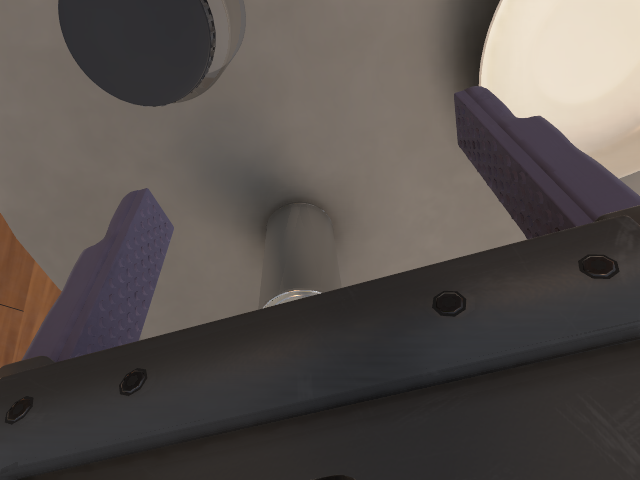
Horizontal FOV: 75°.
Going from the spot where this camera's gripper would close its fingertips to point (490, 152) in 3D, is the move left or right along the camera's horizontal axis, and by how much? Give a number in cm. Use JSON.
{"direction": "right", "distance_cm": 5.5}

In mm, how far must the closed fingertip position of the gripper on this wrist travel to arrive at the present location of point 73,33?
159

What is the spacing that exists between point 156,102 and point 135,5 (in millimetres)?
48

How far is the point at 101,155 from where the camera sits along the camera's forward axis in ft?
1.259

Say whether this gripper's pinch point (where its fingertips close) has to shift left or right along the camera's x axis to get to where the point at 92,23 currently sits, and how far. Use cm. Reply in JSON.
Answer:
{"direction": "left", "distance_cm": 11.0}

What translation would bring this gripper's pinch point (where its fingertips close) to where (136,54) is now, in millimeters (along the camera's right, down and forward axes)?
(-92, -72, 72)

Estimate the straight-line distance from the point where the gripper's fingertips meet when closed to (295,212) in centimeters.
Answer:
25.4

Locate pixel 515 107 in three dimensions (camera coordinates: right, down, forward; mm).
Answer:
(173, -117, 366)

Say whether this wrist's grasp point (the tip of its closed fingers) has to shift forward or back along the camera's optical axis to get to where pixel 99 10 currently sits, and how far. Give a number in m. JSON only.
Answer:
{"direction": "forward", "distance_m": 0.060}

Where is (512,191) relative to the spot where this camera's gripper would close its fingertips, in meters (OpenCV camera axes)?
(0.056, 0.014, -0.043)

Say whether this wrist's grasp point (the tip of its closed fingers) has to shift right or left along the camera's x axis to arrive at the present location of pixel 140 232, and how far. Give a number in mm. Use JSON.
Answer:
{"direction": "left", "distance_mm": 53}

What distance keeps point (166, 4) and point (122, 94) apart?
0.180ft

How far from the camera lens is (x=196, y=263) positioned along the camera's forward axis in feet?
1.493

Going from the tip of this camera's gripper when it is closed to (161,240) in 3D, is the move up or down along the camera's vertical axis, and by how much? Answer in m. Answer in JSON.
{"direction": "down", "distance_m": 0.027}

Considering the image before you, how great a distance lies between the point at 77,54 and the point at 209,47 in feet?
0.229

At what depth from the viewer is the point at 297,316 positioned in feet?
0.217

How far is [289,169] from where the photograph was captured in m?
0.401

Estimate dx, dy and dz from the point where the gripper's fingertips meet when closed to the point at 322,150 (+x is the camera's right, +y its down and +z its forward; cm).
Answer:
(0.9, -5.8, 24.2)

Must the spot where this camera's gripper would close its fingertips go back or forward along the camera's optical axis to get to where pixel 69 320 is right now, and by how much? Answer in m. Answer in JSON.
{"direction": "back", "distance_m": 0.047}

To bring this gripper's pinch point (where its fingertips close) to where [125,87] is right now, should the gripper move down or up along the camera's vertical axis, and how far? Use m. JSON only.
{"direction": "up", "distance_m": 0.058}
